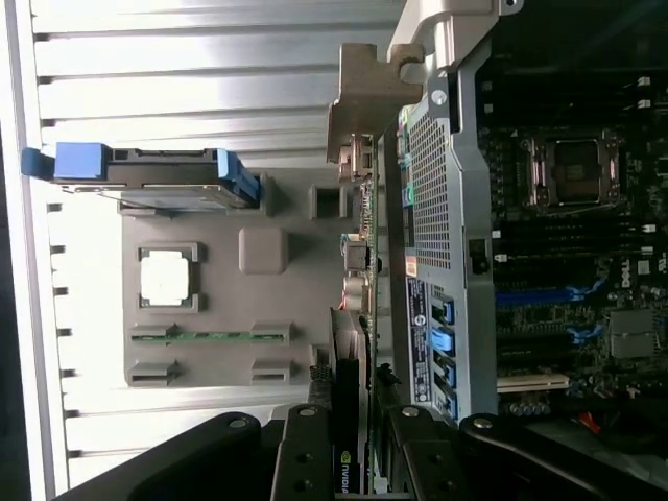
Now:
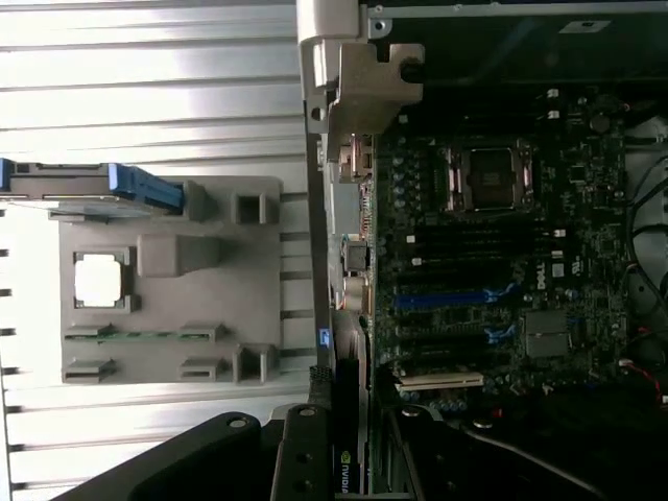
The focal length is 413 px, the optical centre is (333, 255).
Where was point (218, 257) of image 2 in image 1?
[289, 254]
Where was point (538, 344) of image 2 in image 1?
[624, 345]
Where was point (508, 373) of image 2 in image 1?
[592, 374]
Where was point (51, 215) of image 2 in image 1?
[121, 208]
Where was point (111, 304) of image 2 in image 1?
[178, 303]
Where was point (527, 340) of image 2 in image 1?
[612, 341]
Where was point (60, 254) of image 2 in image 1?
[122, 250]
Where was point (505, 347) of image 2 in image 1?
[589, 347]
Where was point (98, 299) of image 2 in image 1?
[165, 297]
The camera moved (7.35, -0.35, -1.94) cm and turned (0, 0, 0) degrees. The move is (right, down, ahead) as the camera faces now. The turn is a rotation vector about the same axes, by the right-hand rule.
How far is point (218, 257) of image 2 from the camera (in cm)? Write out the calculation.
Same point in image 1: (289, 254)
Lens distortion: small
Without the rotation = (289, 254) rotated by (0, 0, 0) degrees = (289, 254)
Disparity in x = 289 − 218 = 71 px
Pixels from centre = 289 − 333 = -44 px
Depth = (focal length × move right − pixels from centre × move ahead) / disparity = (413 × 7.35 − (-44) × (-1.94)) / 71 = (3035.55 − 85.36) / 71 = 2950.19 / 71 = 41.6 cm
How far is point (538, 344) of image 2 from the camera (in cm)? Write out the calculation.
Same point in image 1: (624, 345)
Lens distortion: small
Without the rotation = (624, 345) rotated by (0, 0, 0) degrees = (624, 345)
Disparity in x = 624 − 538 = 86 px
Pixels from centre = 624 − 333 = 291 px
Depth = (focal length × move right − pixels from centre × move ahead) / disparity = (413 × 7.35 − 291 × (-1.94)) / 86 = (3035.55 − (-564.54)) / 86 = 3600.09 / 86 = 41.9 cm
